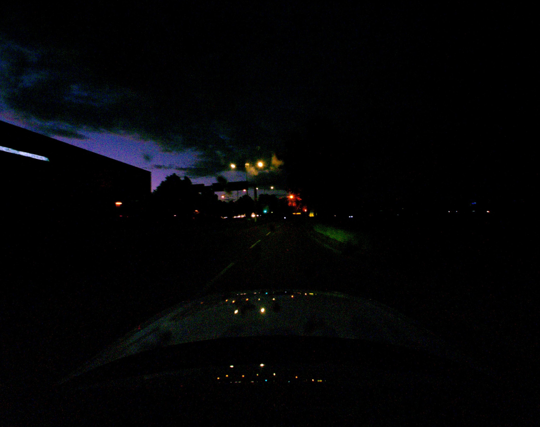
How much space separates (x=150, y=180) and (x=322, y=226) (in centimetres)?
6422

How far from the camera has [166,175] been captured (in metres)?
56.8

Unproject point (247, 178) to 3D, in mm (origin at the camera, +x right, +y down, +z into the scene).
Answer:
(-3637, -4636, 27740)

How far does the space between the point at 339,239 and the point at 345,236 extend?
0.81 m

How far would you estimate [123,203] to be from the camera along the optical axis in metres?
52.0

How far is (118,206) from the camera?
42.8 metres

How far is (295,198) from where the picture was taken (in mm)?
33241

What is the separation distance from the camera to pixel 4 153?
1146 inches

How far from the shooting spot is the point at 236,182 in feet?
125

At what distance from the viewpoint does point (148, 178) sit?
60979mm

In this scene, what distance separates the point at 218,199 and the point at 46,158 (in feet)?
141

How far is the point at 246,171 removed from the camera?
91.3 ft

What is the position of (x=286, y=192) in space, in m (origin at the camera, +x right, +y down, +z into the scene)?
(2.14, -3.36, 34.19)

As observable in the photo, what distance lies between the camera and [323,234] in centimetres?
1207

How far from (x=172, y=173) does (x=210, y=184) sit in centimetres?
2729

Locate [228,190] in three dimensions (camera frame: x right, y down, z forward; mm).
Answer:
(-8544, -4048, 38202)
